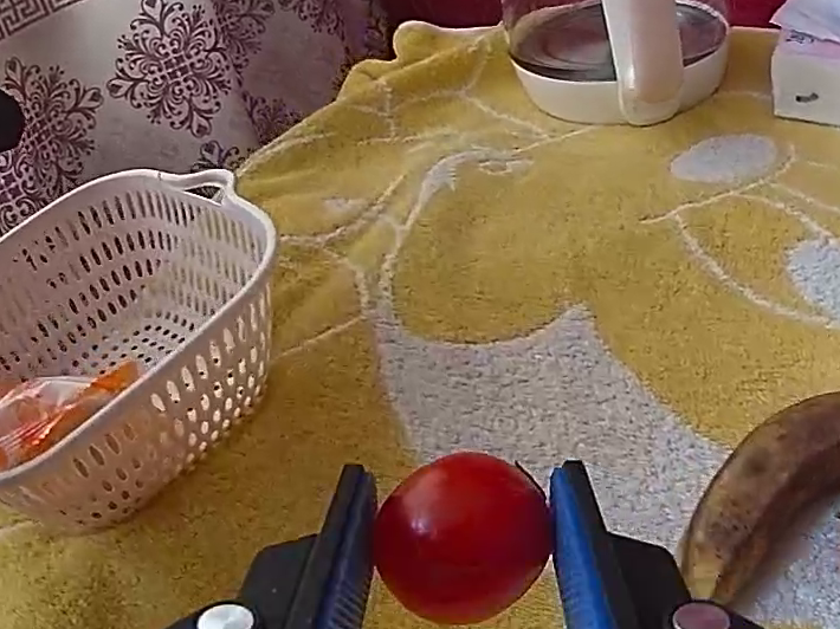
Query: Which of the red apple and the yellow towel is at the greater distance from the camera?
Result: yellow towel
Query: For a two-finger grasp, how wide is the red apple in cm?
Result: 3.0
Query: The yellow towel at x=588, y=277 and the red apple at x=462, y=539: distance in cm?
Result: 22.9
